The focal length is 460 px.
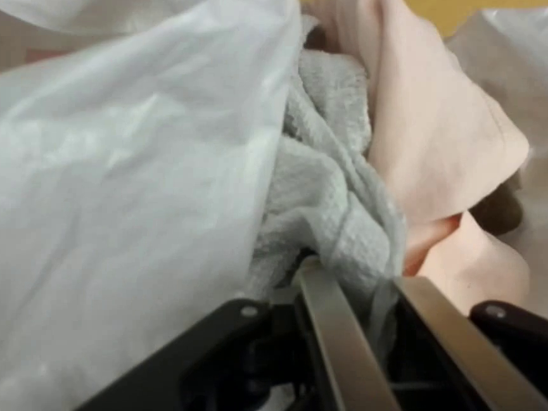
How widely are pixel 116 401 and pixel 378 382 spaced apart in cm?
4.8

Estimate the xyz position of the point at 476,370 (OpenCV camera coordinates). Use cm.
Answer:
(3.9, 3.2, 9.1)

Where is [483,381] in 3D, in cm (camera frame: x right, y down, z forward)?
(3.9, 3.3, 8.7)

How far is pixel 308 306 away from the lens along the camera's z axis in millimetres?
113

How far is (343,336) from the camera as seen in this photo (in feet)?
0.33

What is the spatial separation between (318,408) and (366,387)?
1.0 cm

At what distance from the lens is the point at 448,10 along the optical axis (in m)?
0.42

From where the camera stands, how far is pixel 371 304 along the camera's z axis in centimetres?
13.3

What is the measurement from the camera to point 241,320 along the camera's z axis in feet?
0.37

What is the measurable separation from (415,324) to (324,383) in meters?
0.04

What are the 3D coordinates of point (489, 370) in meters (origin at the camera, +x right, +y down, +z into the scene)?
(0.042, 0.032, 0.091)

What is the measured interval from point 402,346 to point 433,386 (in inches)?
1.30

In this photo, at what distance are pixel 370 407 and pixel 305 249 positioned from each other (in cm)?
6.9

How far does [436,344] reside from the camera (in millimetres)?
104

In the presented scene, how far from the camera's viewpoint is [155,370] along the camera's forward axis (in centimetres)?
9.3

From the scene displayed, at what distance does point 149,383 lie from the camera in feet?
0.29

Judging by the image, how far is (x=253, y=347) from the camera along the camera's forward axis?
113 mm
